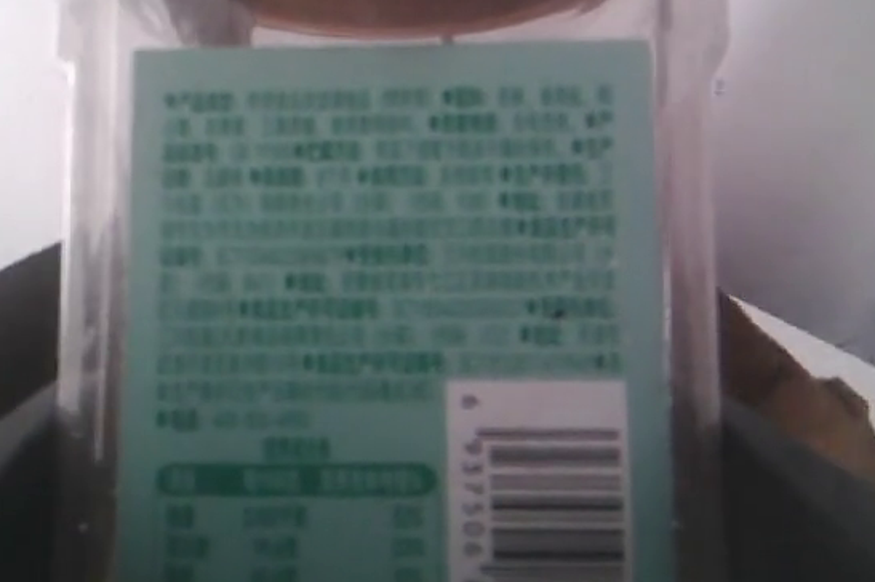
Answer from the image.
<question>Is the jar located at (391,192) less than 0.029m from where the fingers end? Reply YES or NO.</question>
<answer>NO</answer>
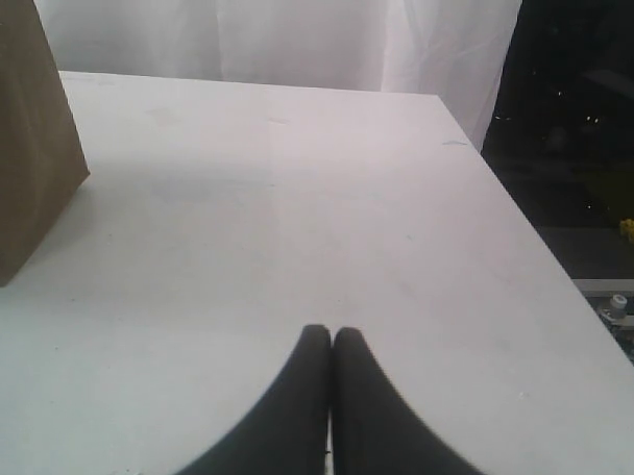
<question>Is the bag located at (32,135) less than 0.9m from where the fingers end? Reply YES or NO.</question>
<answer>YES</answer>
